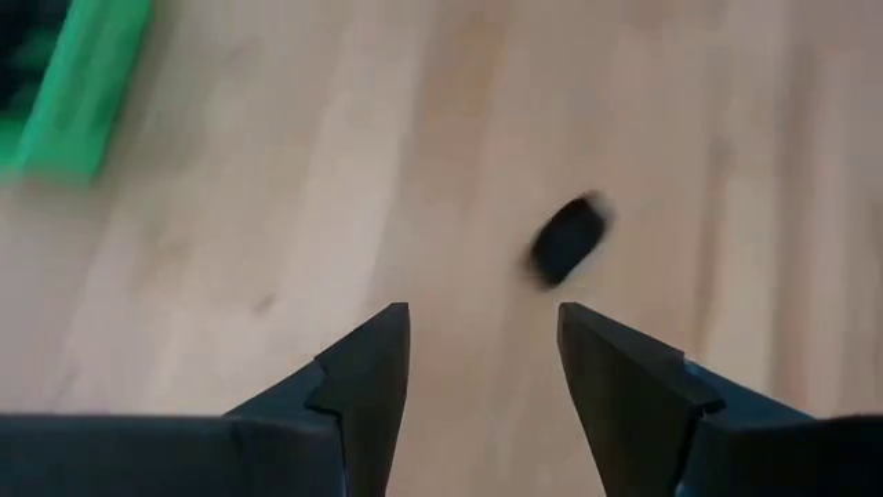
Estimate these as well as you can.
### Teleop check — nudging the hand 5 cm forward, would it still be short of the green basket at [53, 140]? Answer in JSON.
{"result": true}

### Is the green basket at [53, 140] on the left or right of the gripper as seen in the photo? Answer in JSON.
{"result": "left"}

